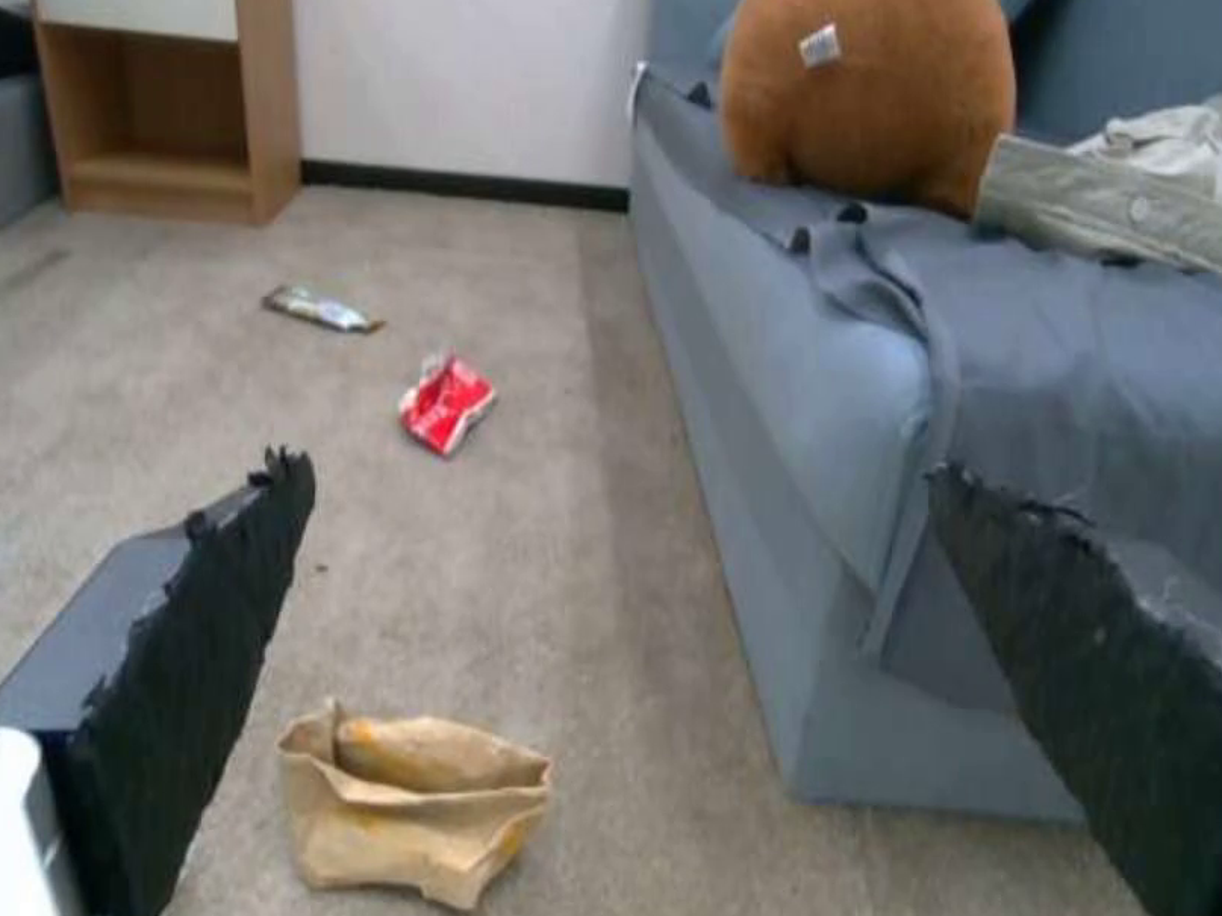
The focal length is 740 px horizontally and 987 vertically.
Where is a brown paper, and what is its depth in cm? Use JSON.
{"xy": [412, 806], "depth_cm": 51.5}
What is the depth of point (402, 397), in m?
1.060
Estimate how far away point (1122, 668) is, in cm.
8.5
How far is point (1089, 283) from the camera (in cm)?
53.6
